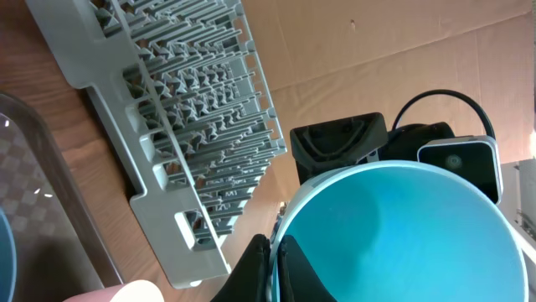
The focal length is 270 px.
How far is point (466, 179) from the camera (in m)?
0.18
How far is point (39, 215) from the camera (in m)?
0.26
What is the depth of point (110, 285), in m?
0.31
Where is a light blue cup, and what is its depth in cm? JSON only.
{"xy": [399, 230], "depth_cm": 12.8}
